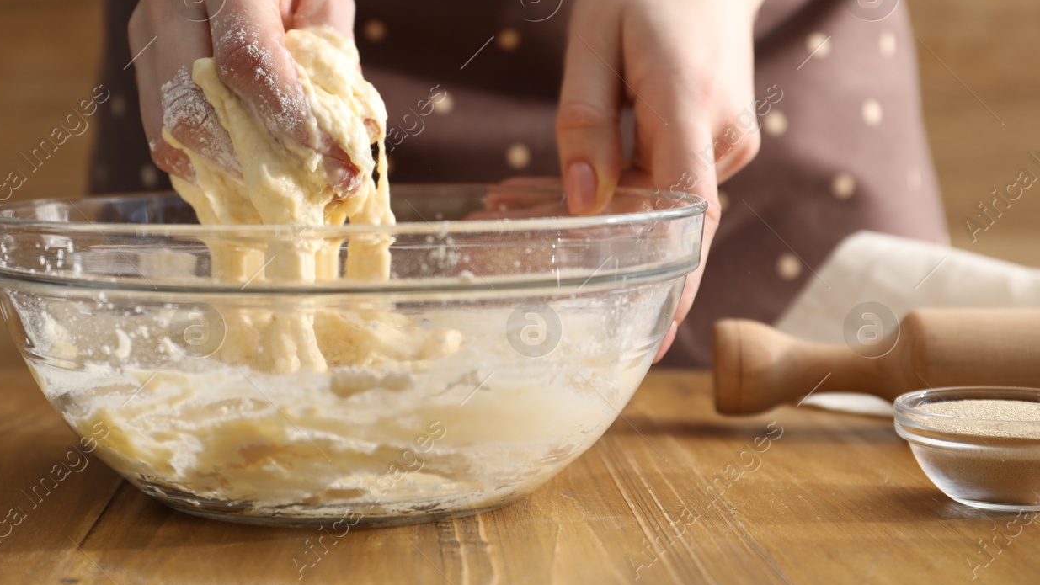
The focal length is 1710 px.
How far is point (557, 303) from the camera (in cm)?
58.7
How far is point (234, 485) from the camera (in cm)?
59.1
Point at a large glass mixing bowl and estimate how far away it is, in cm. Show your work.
Position in the image: (344, 346)
Edges: (20, 352), (662, 335)
Span in pixels = sqrt((662 - 20)**2 + (352 - 335)**2) = 642 px
Real span ~ 22.0 cm
Depth = focal length * real span / span in pixels = 1710 * 22.0 / 642 = 58.6 cm
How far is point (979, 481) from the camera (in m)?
0.619
